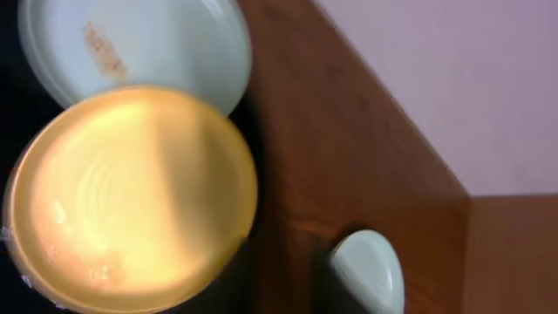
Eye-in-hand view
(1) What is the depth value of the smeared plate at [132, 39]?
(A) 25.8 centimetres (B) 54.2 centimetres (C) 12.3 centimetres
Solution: A
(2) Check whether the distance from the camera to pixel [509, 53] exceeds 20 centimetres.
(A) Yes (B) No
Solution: A
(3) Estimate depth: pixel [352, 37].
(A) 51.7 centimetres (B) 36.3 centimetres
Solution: A
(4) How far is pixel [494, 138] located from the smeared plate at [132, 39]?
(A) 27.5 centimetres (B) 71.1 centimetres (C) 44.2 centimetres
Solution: B
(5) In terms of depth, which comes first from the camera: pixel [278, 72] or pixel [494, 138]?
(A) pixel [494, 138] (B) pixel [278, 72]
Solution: B
